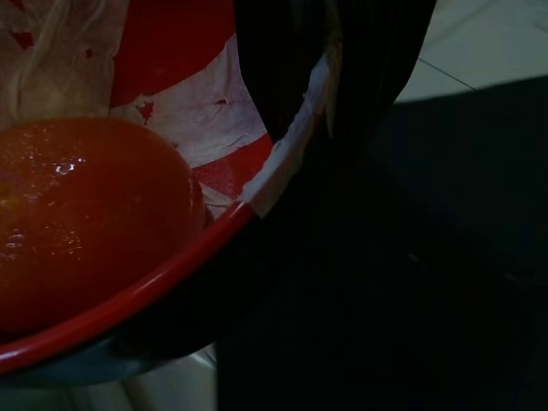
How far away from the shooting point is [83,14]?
13.7cm

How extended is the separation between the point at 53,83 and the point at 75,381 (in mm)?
106

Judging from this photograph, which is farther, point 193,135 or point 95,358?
point 193,135

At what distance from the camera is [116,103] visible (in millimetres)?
148

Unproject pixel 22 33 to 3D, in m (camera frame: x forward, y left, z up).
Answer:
(0.134, 0.084, 0.058)

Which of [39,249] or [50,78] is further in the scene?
[50,78]

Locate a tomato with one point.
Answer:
(73, 216)

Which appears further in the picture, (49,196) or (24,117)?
(24,117)

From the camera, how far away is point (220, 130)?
0.133m

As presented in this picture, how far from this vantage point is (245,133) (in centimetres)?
12.5

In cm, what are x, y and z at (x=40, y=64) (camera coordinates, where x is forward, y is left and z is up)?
(13.9, 8.1, 4.9)

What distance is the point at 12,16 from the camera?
13.2 centimetres

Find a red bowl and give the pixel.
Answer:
(114, 309)

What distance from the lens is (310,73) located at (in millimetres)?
64

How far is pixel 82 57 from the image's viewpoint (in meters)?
0.142

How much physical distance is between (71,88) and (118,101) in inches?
0.64

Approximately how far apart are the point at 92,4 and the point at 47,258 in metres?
0.092

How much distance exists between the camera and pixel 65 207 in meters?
0.094

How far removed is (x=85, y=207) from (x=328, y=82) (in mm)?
66
